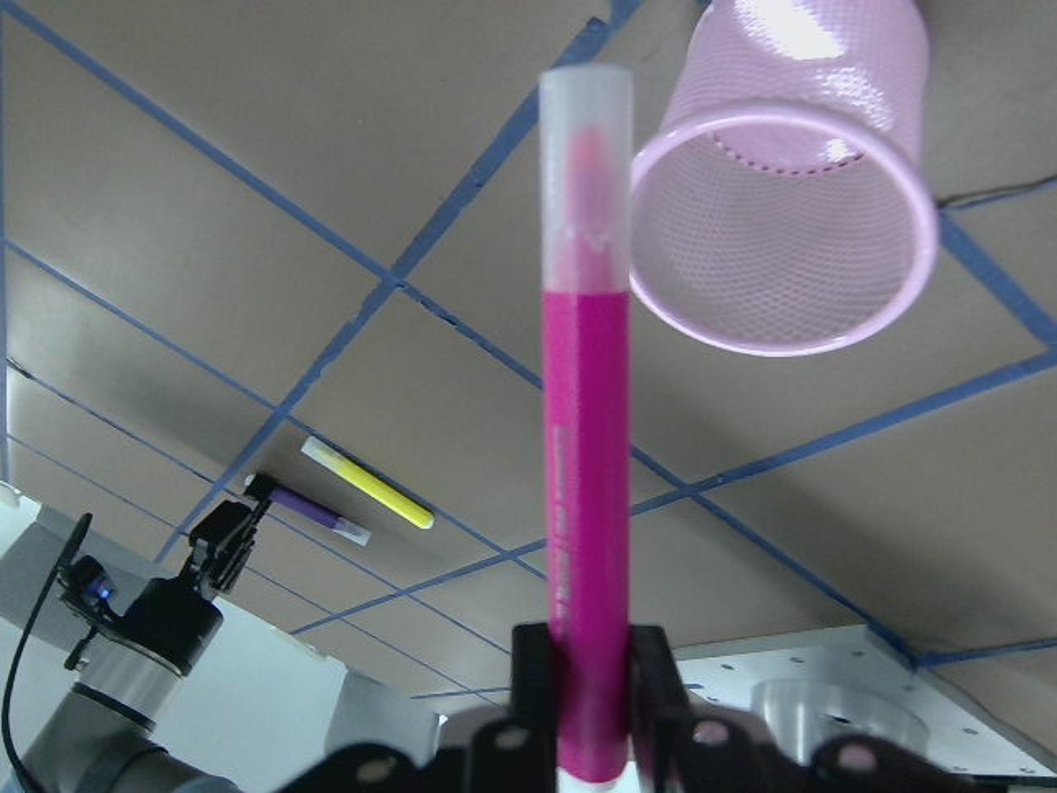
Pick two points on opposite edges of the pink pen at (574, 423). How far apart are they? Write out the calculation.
Actual size ~ 1.5 cm
Endpoints: (544, 423), (628, 423)
Size in pixels = 628 - 544 = 84 px
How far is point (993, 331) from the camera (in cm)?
33.7
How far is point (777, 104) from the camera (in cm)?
19.1
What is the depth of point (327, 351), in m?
0.528
